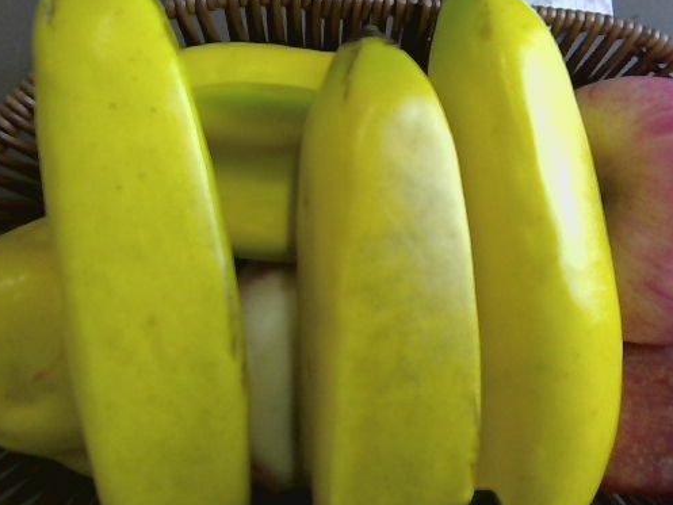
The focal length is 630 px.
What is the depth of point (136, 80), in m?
0.130
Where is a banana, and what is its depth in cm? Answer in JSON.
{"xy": [386, 299], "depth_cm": 12.1}
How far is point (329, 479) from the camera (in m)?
0.124
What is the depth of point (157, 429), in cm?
13.2
